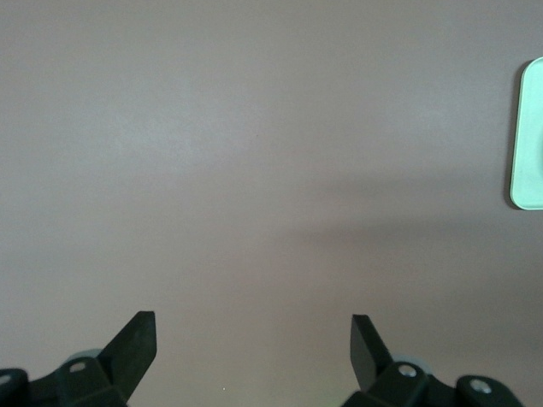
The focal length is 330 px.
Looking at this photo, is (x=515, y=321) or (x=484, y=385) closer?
(x=484, y=385)

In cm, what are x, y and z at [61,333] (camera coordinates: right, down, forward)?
(-42.0, 26.0, 65.9)

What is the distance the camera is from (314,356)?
25.89 inches

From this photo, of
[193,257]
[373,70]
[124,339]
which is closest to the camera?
[124,339]

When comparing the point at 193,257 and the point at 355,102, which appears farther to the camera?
the point at 193,257

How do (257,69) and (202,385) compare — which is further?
(202,385)

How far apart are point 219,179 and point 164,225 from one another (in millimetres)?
136

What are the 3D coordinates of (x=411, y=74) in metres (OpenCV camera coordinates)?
(0.247, -0.226, 0.580)

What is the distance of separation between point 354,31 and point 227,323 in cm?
58.7

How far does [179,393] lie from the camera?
67.5 centimetres

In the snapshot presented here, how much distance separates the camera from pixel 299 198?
613 millimetres

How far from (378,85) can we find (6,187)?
0.708 meters

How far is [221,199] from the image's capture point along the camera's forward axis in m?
0.616

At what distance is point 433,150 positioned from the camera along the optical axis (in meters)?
0.597

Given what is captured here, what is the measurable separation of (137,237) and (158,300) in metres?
0.132

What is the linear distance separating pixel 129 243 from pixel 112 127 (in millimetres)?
216

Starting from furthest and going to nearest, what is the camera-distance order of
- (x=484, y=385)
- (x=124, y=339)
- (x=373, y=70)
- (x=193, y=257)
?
1. (x=193, y=257)
2. (x=373, y=70)
3. (x=124, y=339)
4. (x=484, y=385)

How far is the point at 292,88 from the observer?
0.586 metres

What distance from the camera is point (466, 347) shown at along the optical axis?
65.0cm

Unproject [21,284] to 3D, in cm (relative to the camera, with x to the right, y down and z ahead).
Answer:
(-48.9, 15.8, 64.6)

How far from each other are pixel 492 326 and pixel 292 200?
471 millimetres

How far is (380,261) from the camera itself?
628mm

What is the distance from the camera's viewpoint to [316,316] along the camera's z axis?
0.646 meters
